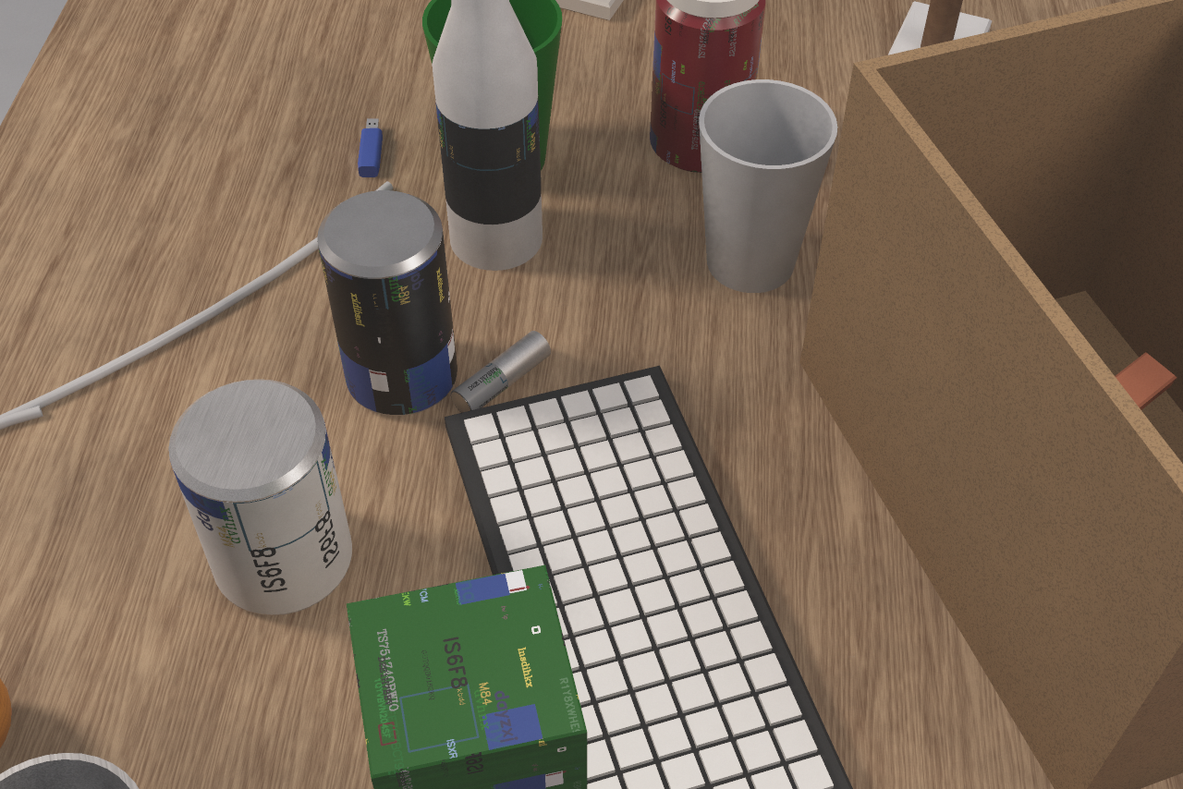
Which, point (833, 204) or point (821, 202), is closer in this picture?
point (833, 204)

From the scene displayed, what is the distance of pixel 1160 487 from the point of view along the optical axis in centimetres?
52.8

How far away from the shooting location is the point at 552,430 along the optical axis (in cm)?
79.1

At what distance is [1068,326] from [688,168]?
417mm

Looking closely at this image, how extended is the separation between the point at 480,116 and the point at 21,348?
314 mm

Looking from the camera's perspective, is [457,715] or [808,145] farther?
[808,145]

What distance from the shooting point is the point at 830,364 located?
2.631 ft

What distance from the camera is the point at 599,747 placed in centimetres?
66.9

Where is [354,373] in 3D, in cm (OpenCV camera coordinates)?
(-13.4, -1.2, 79.7)

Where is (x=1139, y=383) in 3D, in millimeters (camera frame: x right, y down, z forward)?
(296, -6, 763)

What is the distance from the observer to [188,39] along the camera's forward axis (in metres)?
1.046

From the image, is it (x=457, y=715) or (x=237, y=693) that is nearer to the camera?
(x=457, y=715)

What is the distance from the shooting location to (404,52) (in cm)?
103.7

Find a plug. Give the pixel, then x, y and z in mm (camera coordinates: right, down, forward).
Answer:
[370,149], at (-149, -166, 952)

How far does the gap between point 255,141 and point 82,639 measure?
0.391 meters

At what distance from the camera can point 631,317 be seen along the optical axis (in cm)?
86.9

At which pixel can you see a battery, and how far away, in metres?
[501, 372], 0.818 metres

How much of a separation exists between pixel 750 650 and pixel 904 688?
81mm

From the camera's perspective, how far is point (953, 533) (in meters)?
0.707
